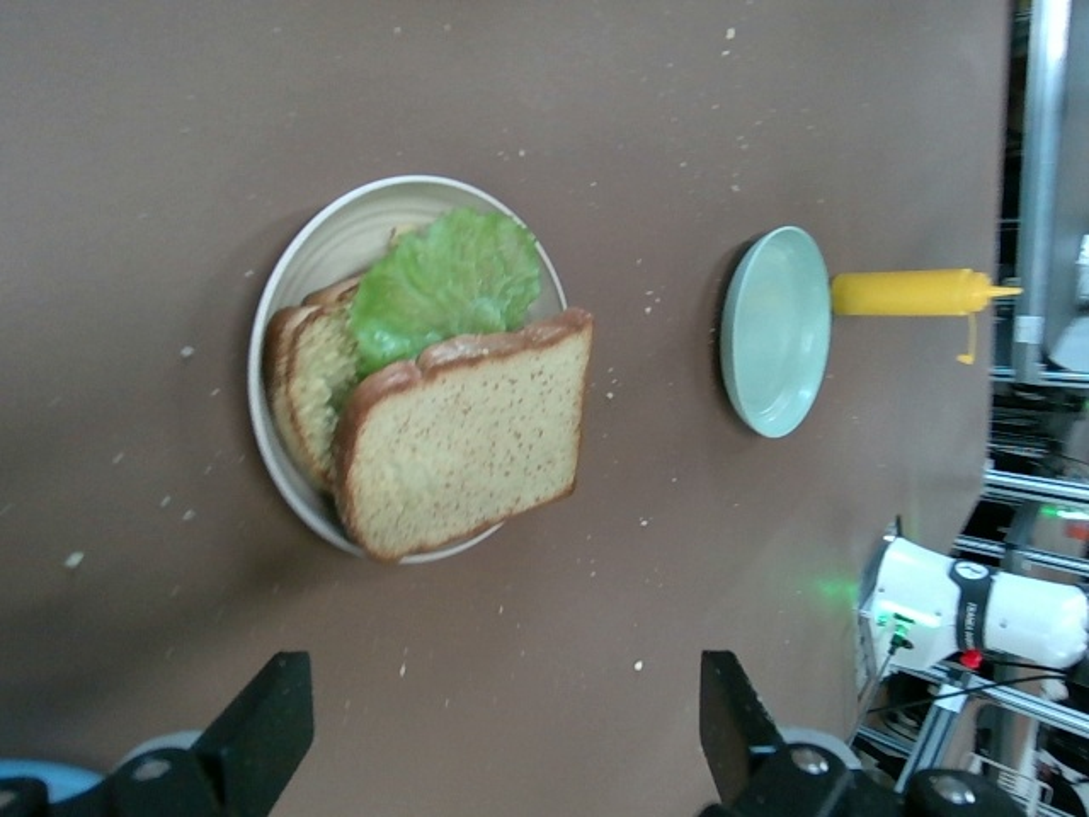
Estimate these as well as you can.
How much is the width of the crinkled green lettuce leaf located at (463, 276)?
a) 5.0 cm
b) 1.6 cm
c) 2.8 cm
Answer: a
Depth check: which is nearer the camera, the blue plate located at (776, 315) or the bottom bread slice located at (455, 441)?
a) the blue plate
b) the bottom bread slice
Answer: b
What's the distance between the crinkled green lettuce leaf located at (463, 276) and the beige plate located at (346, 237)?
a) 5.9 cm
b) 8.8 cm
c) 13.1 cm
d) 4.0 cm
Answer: a
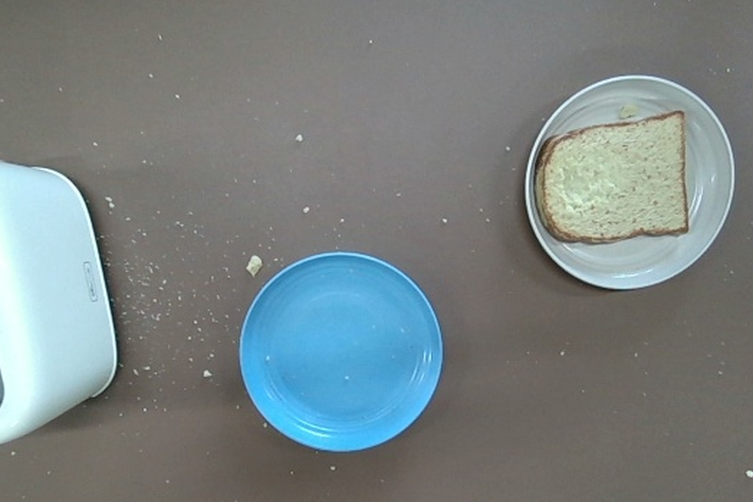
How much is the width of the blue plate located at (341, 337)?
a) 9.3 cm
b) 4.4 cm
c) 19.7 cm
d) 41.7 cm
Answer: c
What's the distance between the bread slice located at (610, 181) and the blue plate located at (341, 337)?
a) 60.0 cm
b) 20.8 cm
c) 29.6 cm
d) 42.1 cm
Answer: c
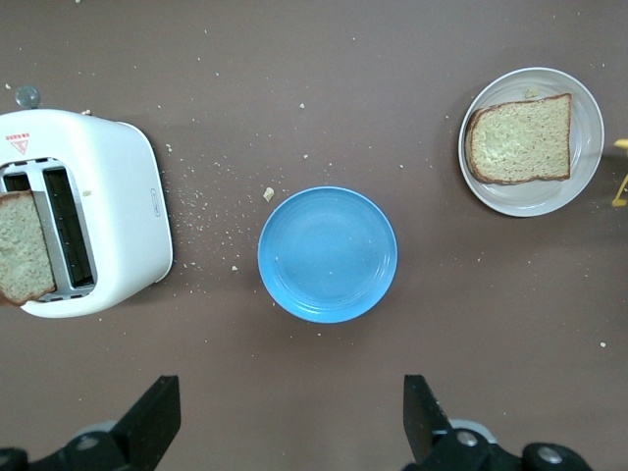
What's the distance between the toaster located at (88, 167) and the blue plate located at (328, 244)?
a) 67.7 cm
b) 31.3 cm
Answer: b
